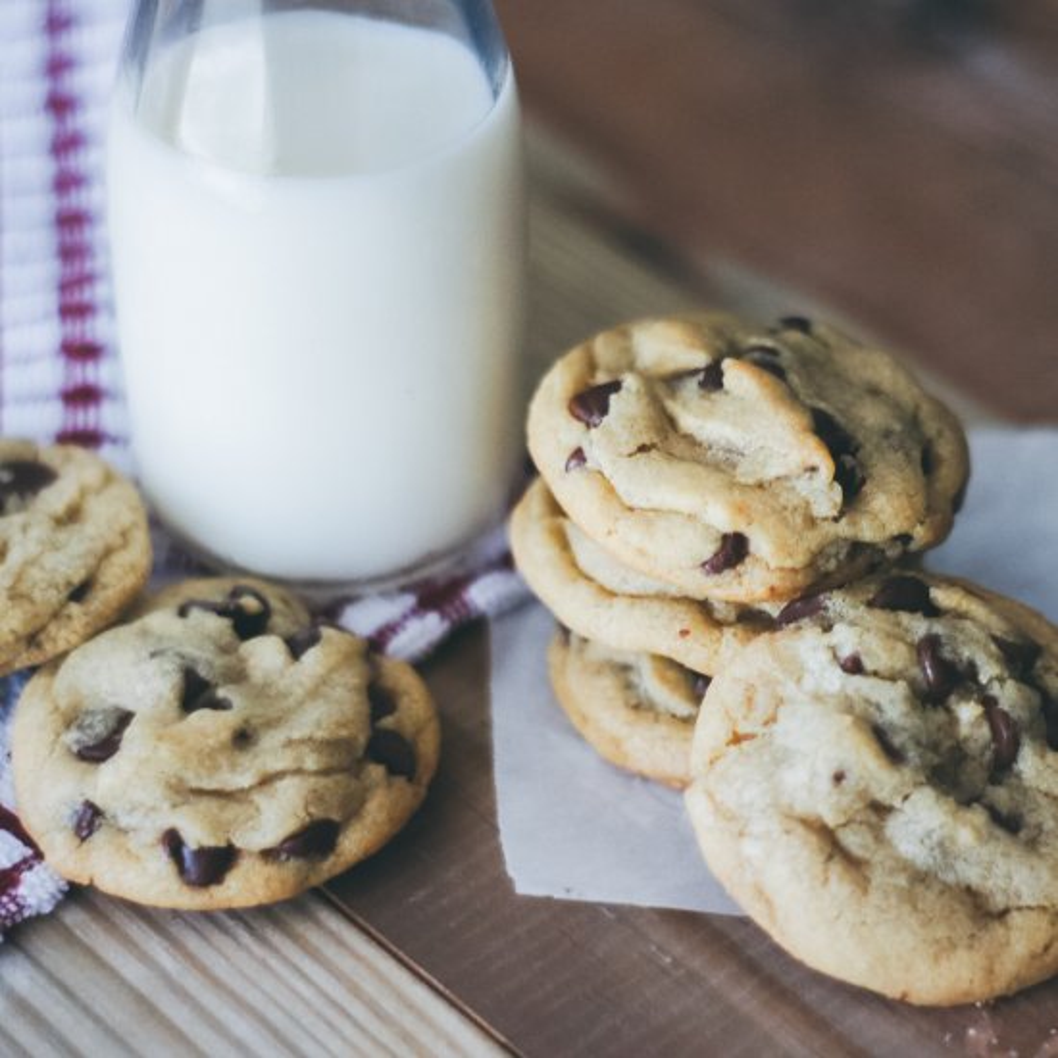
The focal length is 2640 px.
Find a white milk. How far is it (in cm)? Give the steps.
Position in the image: (320, 293)
Edges: (304, 12), (335, 578)
Size in pixels = sqrt((335 - 304)^2 + (578 - 12)^2) = 567 px
Actual size ≈ 9.3 cm
Distance = focal length * actual size / size in pixels = 2640 * 9.3 / 567 = 43.3 cm
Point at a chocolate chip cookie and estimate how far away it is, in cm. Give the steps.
Position in the image: (745, 453)
Edges: (529, 426), (964, 483)
Size in pixels = sqrt((964 - 529)^2 + (483 - 426)^2) = 439 px
Actual size ≈ 6.9 cm
Distance = focal length * actual size / size in pixels = 2640 * 6.9 / 439 = 41.5 cm
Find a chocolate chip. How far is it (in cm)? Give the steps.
Position in the image: (839, 453)
Edges: (820, 408), (856, 495)
Size in pixels = sqrt((856 - 820)^2 + (495 - 408)^2) = 94 px
Actual size ≈ 1.5 cm
Distance = focal length * actual size / size in pixels = 2640 * 1.5 / 94 = 42.1 cm
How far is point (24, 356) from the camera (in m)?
0.50
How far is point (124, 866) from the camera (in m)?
0.39
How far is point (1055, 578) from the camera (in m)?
0.47
